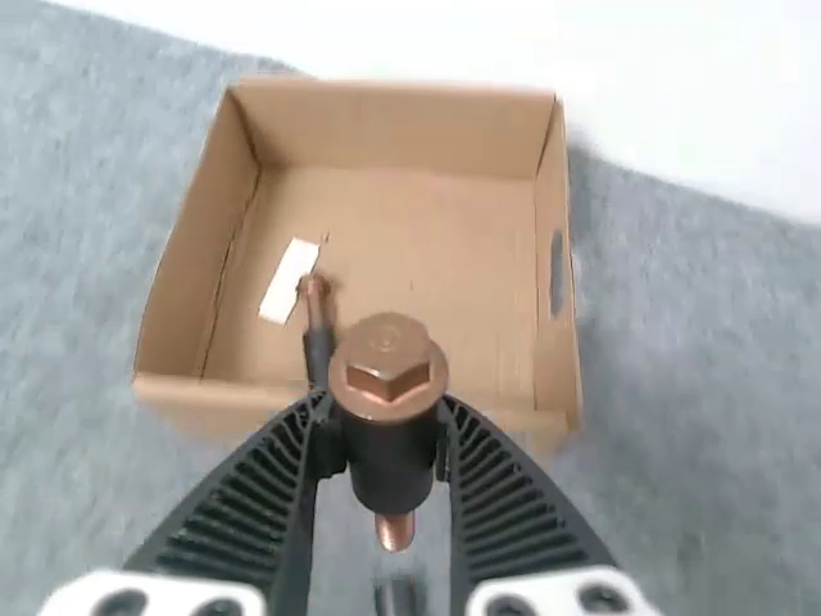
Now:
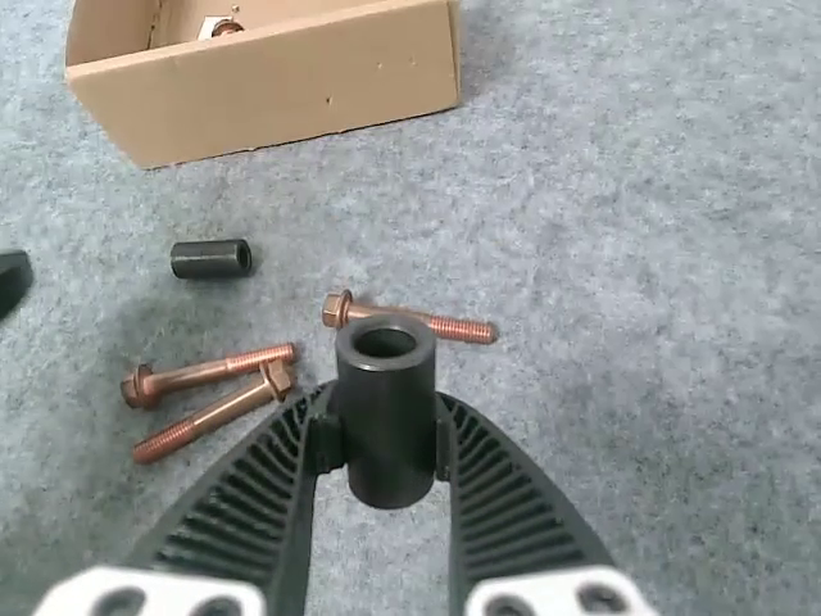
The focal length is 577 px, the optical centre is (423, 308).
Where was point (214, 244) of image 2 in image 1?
hidden
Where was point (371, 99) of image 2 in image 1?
hidden
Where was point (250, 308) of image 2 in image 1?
out of view
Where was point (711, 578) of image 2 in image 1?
out of view
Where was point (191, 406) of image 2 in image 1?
out of view
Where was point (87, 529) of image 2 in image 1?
out of view
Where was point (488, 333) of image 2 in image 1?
out of view
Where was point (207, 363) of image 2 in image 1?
out of view
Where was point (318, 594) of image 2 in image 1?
out of view
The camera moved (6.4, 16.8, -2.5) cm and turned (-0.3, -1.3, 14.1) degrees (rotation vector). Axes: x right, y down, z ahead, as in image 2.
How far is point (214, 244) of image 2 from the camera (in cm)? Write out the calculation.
Same point in image 1: hidden, so can't triangulate
Estimated depth ≈ 27.9 cm
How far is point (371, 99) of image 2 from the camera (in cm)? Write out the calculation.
Same point in image 1: hidden, so can't triangulate
Estimated depth ≈ 30.4 cm
